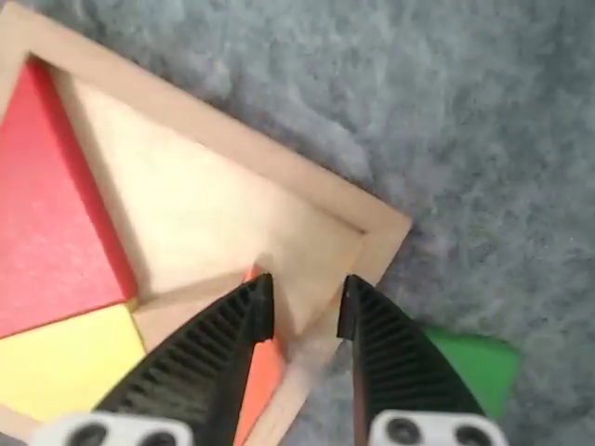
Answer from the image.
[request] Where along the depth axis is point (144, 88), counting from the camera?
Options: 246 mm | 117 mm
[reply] 117 mm
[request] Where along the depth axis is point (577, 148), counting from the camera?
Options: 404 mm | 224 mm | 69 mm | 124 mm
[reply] 124 mm
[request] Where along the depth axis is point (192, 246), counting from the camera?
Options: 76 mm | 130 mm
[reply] 130 mm
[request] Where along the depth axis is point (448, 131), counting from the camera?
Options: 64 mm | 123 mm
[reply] 123 mm
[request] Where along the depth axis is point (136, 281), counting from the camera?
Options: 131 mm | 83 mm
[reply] 131 mm
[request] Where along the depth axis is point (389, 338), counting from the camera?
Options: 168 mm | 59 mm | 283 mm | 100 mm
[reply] 100 mm
